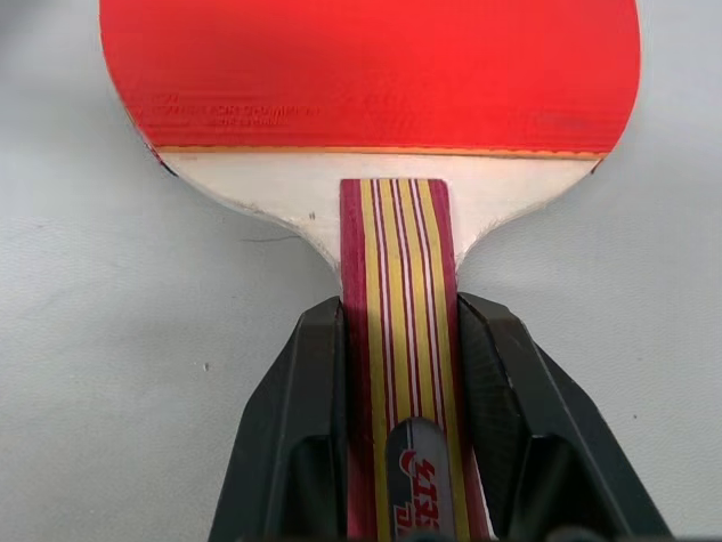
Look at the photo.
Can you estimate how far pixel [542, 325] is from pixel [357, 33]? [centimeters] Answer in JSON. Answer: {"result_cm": 8.9}
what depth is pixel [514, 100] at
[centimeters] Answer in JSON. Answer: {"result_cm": 11.5}
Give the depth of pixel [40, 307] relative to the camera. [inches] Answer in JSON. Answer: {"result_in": 4.1}
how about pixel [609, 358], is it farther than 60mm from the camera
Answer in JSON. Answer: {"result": true}
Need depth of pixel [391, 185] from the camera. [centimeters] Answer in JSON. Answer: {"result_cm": 10.2}
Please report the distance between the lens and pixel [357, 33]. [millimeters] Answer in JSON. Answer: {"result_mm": 113}
